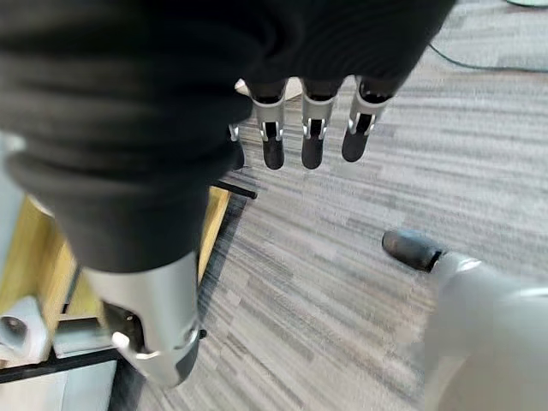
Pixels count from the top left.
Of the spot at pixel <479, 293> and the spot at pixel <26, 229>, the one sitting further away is the spot at pixel <26, 229>.
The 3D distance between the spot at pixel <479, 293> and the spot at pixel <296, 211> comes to 0.57 m.
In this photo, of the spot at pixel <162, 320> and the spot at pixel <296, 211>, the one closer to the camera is the spot at pixel <162, 320>.
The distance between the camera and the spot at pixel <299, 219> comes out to 0.77 m.
